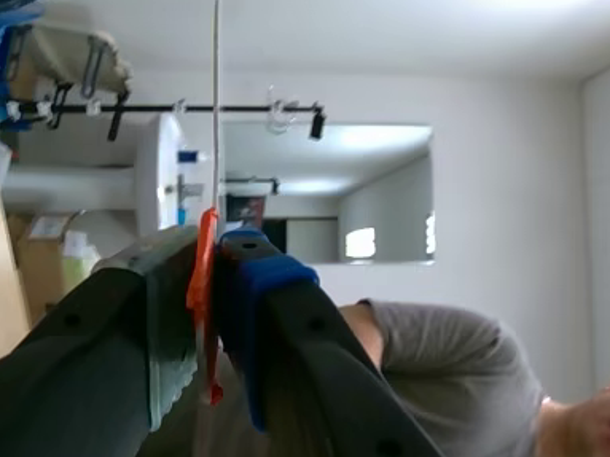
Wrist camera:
Length of the straight line joining the spot at pixel (279, 368) and the spot at pixel (496, 260)?
(A) 4.7 meters
(B) 2.6 meters
(B) 2.6 meters
Length of the straight line joining the spot at pixel (66, 132) and the spot at pixel (521, 379)?
(A) 0.4 meters
(B) 0.9 meters
(C) 1.9 meters
(C) 1.9 meters
Length of the straight line joining the spot at pixel (332, 236) and the spot at pixel (354, 19)?
(A) 0.7 meters
(B) 1.0 meters
(C) 1.5 meters
(D) 0.5 meters
(B) 1.0 meters
Give me the depth of the spot at pixel (521, 379).
(A) 0.3 meters
(B) 0.2 meters
(C) 1.0 meters
(D) 0.5 meters
(C) 1.0 meters
hey which is further back, the spot at pixel (66, 132) or the spot at pixel (332, 236)
(A) the spot at pixel (332, 236)
(B) the spot at pixel (66, 132)
(A) the spot at pixel (332, 236)
closer to camera: the spot at pixel (279, 368) or the spot at pixel (512, 312)?
(A) the spot at pixel (279, 368)
(B) the spot at pixel (512, 312)
(A) the spot at pixel (279, 368)
depth from camera for the spot at pixel (354, 19)
(A) 2.0 meters
(B) 3.8 meters
(A) 2.0 meters
